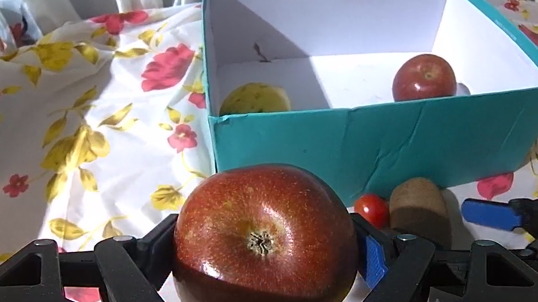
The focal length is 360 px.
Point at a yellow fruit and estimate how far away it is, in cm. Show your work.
Pixel: (257, 95)
Opposite edges: (224, 99), (287, 95)
Span in pixels = √((287 − 224)² + (99 − 95)²) = 63 px
Real span ≈ 5.1 cm
Depth = focal length × real span ÷ span in pixels = 360 × 5.1 ÷ 63 = 29.1 cm
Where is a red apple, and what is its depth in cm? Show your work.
Pixel: (262, 239)
Opposite edges: (174, 240), (356, 240)
Span in pixels = 356 − 174 = 182 px
Real span ≈ 5.7 cm
Depth = focal length × real span ÷ span in pixels = 360 × 5.7 ÷ 182 = 11.3 cm
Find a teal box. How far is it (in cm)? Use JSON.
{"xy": [330, 36], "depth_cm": 40.0}
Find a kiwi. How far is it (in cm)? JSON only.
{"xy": [416, 204], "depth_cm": 23.9}
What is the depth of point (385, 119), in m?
0.206
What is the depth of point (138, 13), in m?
0.475
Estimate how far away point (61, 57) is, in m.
0.376
